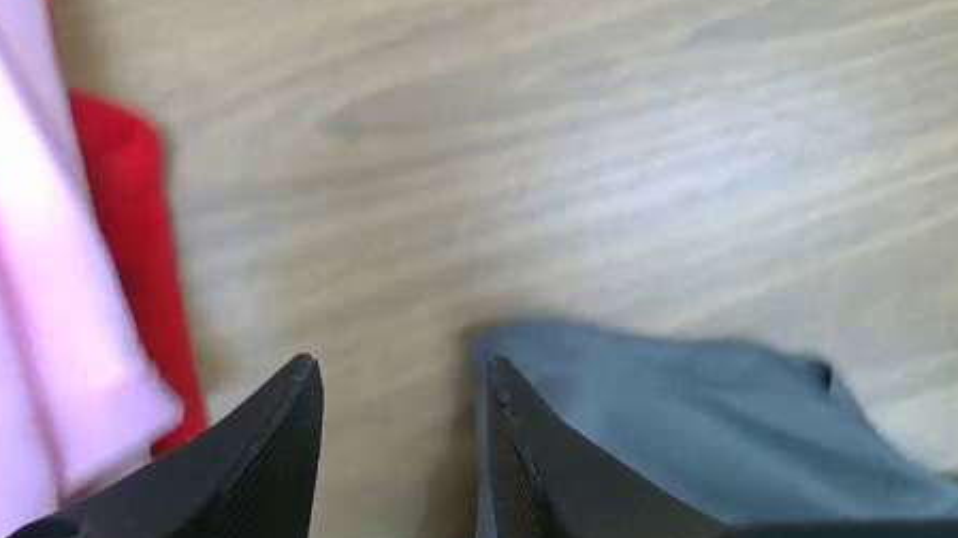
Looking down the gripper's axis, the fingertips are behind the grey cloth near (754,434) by 0.044 meters.
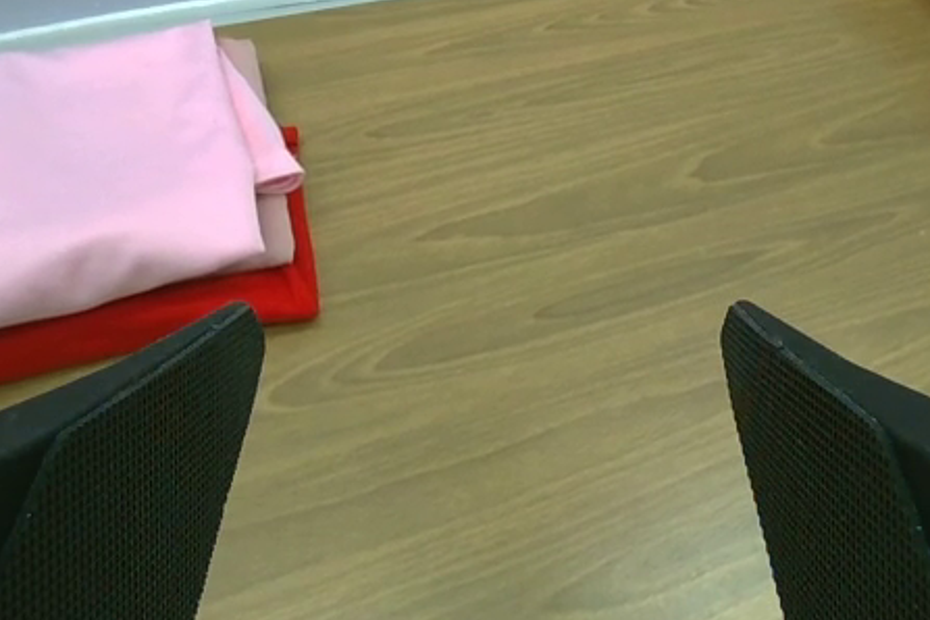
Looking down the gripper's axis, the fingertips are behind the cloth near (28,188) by 0.197 meters.
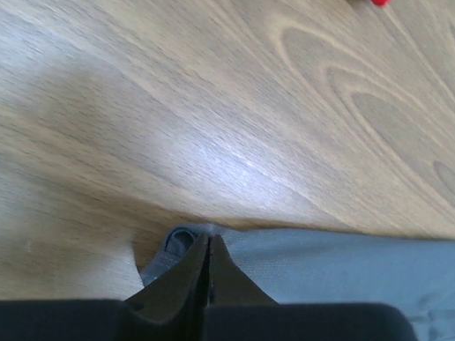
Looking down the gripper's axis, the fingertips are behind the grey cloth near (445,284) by 0.044 meters.
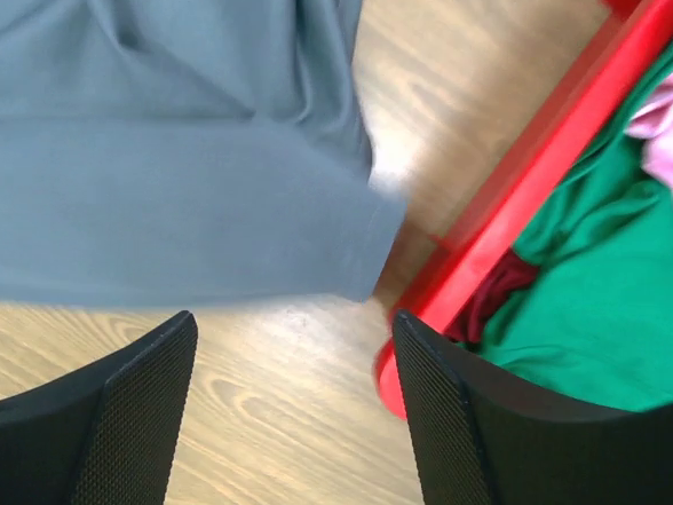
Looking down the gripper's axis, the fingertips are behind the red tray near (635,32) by 0.089 meters.
